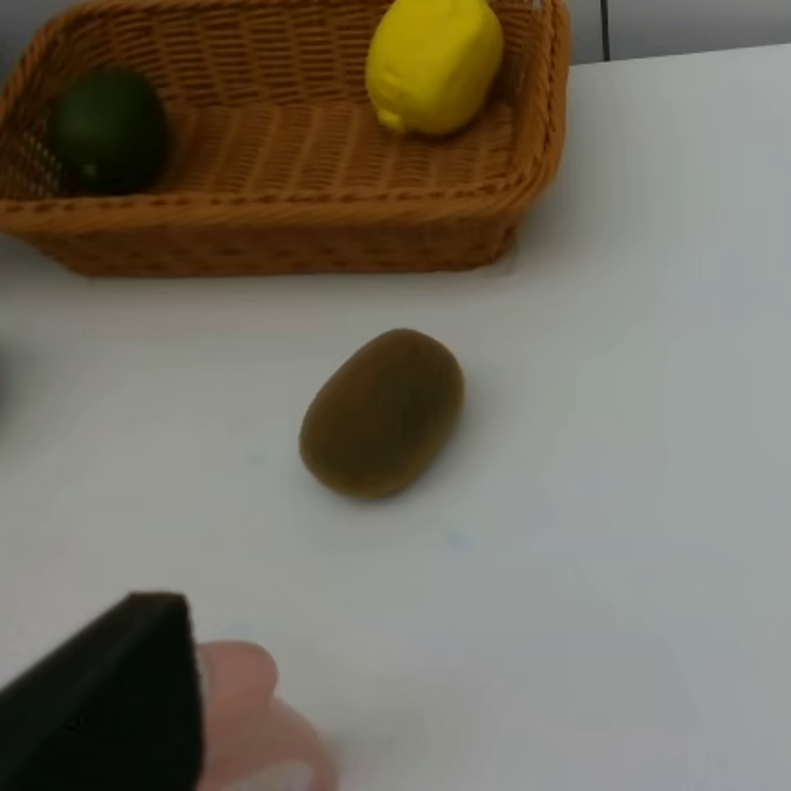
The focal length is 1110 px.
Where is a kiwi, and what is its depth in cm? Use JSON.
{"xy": [381, 412], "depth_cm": 45.5}
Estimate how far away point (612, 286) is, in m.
0.541
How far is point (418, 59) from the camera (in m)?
0.585
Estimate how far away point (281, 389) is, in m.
0.513
